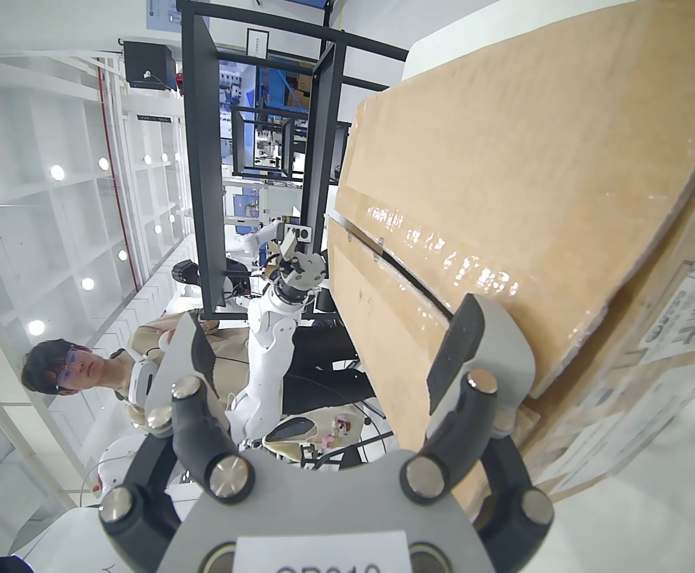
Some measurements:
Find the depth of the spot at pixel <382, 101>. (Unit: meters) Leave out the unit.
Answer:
0.227
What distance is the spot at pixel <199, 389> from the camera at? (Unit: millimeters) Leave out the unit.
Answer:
73
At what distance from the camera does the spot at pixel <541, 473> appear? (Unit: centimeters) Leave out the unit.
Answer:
11.9
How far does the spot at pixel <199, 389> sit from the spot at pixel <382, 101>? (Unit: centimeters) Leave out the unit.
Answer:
26.0
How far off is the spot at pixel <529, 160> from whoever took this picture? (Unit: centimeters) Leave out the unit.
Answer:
9.0
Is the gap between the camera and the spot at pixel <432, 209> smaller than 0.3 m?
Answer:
Yes.
